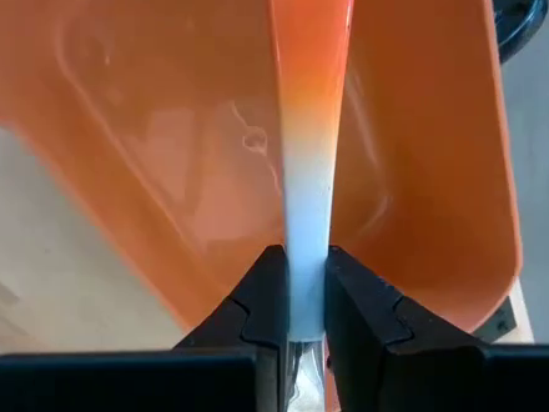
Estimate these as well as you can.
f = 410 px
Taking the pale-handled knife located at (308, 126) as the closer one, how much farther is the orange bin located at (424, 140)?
4.0 inches
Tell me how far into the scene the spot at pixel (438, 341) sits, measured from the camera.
2.4 inches
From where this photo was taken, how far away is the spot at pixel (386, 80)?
7.5 inches
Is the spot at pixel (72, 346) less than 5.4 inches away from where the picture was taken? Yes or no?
No
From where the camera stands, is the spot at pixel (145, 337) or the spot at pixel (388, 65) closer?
The spot at pixel (388, 65)
